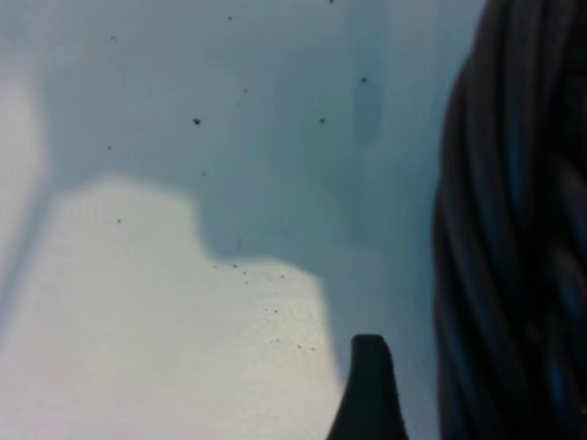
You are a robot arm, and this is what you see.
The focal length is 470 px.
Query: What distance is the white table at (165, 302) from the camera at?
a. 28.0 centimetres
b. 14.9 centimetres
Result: b
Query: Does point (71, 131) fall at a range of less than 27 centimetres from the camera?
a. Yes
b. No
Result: a
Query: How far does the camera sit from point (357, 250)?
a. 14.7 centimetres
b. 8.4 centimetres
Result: a
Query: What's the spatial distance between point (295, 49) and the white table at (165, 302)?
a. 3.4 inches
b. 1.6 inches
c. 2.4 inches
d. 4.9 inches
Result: a
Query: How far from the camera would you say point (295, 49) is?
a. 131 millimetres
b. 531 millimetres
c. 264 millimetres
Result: a
